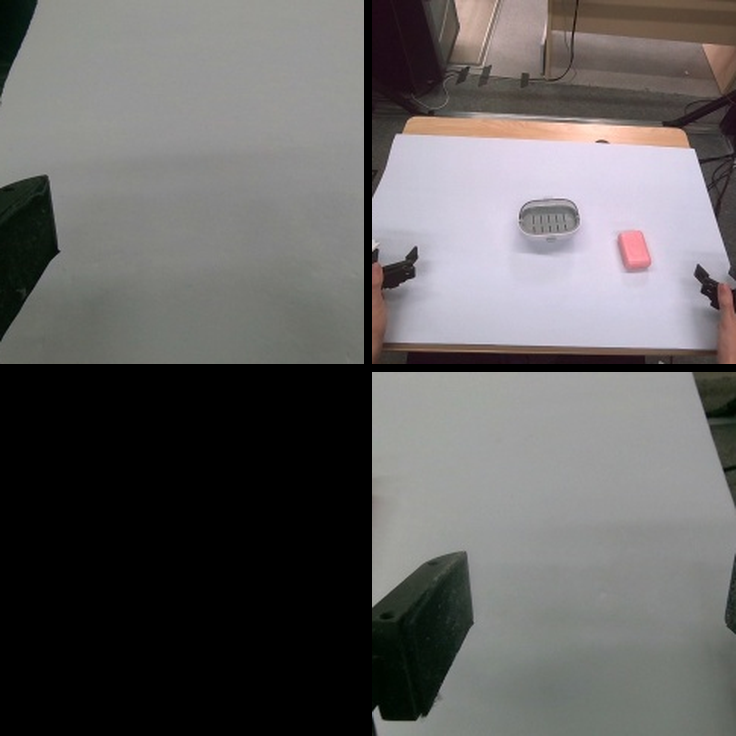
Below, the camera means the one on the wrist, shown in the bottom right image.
Which is the far one, the surface at (556, 606) or the surface at (422, 438)?
(A) the surface at (556, 606) (B) the surface at (422, 438)
Answer:
(B) the surface at (422, 438)
Which is the more distant of the surface at (450, 418) and the surface at (503, 660)?
(A) the surface at (503, 660) (B) the surface at (450, 418)
Answer:
(B) the surface at (450, 418)
How much deeper does the surface at (504, 574) sit in the image than the surface at (494, 659)?
(A) 22 mm (B) 11 mm (C) 6 mm
Answer:
(A) 22 mm
How far is the surface at (639, 444) from me, looking through this camera?
(A) 272 mm (B) 185 mm
Answer:
(B) 185 mm
